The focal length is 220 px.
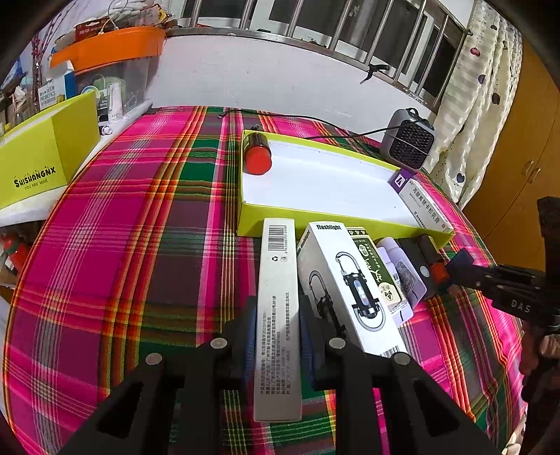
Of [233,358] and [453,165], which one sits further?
[453,165]

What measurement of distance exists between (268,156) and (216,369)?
0.213 metres

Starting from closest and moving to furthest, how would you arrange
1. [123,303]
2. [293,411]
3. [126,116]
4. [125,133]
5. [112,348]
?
1. [293,411]
2. [112,348]
3. [123,303]
4. [125,133]
5. [126,116]

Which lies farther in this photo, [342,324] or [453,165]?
[453,165]

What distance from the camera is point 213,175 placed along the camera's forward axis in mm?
222

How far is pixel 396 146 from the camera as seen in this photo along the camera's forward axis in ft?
1.236

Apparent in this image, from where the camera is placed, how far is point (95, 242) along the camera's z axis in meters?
0.135

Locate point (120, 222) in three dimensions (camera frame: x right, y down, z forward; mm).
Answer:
(-141, -21, 154)

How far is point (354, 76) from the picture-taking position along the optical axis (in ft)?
1.678

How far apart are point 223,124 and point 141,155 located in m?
0.176

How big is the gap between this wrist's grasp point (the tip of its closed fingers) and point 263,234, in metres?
0.044

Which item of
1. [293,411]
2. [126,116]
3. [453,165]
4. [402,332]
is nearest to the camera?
[293,411]

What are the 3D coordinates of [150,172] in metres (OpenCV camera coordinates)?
(-0.145, -0.083, 0.203)

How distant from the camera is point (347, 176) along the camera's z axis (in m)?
0.287

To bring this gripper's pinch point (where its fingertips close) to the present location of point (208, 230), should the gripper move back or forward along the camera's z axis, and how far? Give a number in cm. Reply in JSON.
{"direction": "forward", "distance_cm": 4.2}

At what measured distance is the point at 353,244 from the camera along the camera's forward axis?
5.44 inches

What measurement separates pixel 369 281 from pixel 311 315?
1.78 inches

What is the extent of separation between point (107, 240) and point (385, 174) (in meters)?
0.383

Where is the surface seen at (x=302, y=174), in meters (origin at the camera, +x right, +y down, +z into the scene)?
(0.031, -0.089, 0.258)

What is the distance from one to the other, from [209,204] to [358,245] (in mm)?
136

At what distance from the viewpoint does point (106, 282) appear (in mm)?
119

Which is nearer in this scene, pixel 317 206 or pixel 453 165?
pixel 317 206

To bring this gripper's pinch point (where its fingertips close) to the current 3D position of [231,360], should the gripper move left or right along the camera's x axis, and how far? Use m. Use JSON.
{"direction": "left", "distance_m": 0.018}

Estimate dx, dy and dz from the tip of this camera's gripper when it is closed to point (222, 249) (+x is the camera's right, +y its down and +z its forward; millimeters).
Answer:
(-43, -32, 33)

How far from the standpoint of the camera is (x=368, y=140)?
0.490 metres

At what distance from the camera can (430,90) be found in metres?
0.593

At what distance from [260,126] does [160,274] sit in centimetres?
33.8
